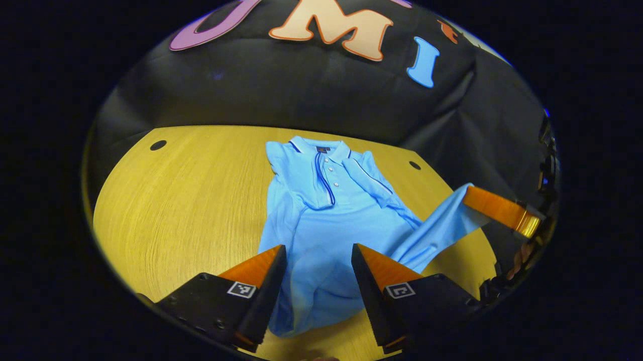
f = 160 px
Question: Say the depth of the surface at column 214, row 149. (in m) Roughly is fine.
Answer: 0.29 metres

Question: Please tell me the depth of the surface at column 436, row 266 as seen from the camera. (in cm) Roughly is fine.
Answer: 19 centimetres

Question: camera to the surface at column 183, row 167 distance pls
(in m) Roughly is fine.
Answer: 0.23 metres

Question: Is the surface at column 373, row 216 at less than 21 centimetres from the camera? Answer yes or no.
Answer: no

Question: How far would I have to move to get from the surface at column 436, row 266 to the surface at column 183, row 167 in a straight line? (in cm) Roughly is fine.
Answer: 52 centimetres

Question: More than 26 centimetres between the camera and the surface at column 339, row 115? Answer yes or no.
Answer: yes

